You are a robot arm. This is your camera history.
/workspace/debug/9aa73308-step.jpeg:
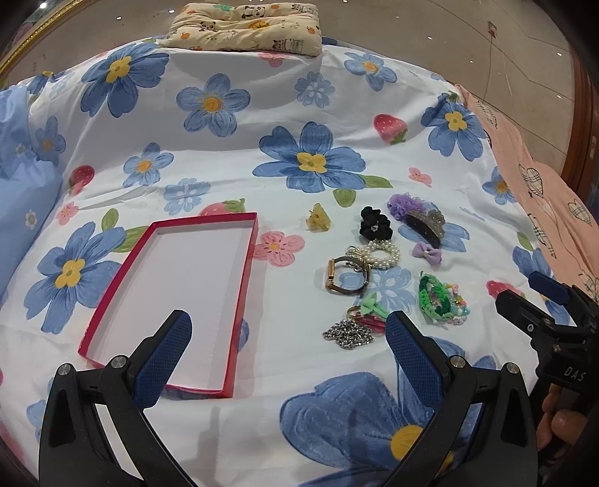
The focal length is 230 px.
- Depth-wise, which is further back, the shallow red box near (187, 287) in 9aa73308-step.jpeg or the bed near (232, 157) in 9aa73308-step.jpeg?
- the bed
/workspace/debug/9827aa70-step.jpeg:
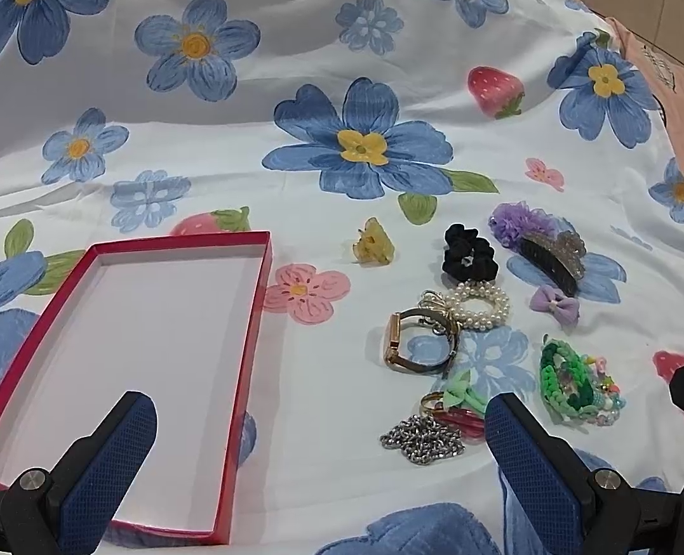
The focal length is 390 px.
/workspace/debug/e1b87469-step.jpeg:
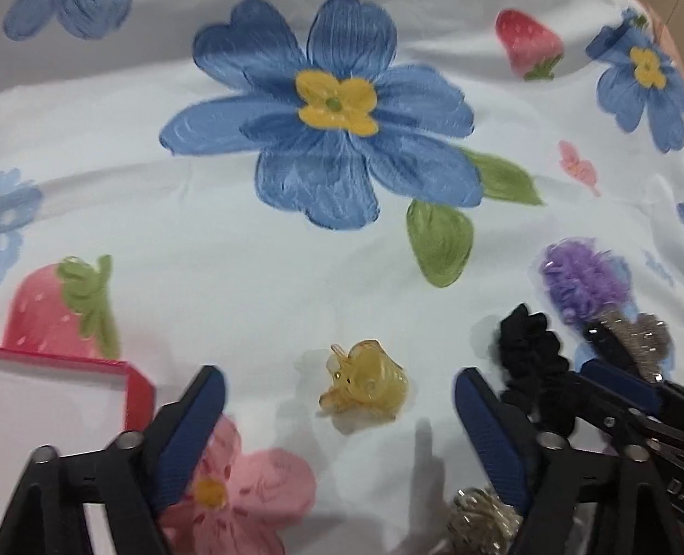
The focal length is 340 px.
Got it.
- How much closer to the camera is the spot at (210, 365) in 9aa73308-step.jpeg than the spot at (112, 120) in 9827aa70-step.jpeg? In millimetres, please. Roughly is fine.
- 272 mm
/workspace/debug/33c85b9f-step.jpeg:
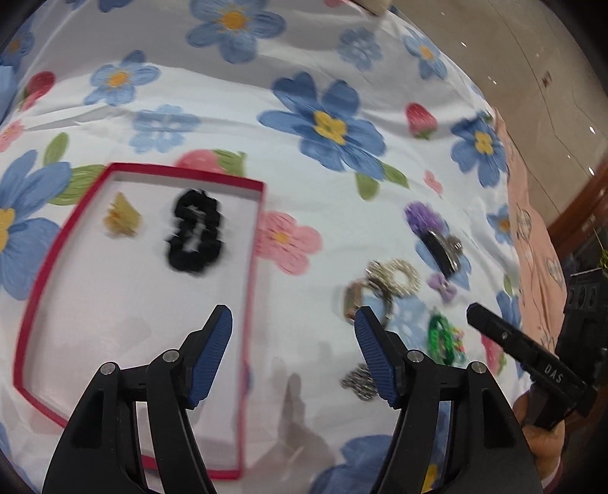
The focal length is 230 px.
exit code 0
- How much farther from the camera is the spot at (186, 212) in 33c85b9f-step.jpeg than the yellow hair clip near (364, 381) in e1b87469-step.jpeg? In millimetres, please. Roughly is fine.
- 83 mm
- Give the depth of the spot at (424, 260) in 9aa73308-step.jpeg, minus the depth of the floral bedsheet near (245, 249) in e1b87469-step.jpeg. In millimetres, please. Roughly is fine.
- 136 mm
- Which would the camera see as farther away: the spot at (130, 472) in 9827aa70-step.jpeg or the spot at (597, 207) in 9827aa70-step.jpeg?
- the spot at (597, 207) in 9827aa70-step.jpeg
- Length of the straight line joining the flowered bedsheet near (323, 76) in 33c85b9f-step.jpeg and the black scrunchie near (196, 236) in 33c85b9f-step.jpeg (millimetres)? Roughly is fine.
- 415 mm
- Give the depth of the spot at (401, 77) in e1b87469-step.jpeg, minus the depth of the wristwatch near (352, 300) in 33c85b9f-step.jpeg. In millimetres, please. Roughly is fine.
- 49 mm
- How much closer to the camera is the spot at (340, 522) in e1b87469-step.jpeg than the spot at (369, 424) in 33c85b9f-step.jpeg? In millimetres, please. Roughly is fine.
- 43 mm
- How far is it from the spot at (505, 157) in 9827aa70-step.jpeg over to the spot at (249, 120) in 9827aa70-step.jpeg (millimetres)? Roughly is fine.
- 415 mm
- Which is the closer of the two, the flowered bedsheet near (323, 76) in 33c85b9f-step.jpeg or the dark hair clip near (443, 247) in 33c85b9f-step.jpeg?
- the dark hair clip
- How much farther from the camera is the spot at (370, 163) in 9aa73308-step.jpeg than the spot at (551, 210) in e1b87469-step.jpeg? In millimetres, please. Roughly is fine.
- 297 mm
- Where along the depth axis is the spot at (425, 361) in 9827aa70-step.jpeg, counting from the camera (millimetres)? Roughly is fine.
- 298 mm
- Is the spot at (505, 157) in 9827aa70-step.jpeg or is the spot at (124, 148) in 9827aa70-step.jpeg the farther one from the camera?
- the spot at (505, 157) in 9827aa70-step.jpeg
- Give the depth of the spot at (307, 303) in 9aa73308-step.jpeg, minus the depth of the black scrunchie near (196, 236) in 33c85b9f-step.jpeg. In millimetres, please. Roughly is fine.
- 63 mm
